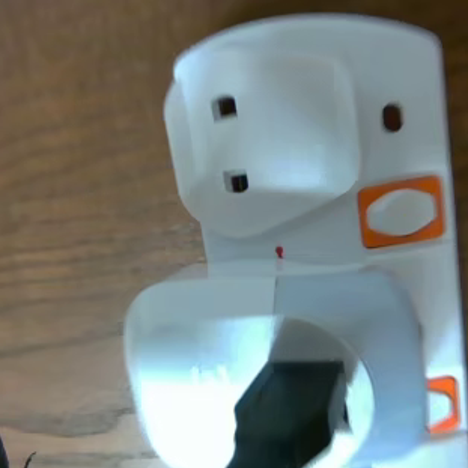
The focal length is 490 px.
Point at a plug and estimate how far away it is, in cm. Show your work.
Position in the image: (259, 104)
Edges: (170, 147), (356, 130)
Span in the image = √((356 - 170)² + (147 - 130)²) = 187 px
True span ≈ 4.8 cm
Depth = focal length × true span / span in the image = 490 × 4.8 / 187 = 12.6 cm
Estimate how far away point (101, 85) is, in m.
0.159
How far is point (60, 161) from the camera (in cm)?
16.9
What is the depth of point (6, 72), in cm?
16.7
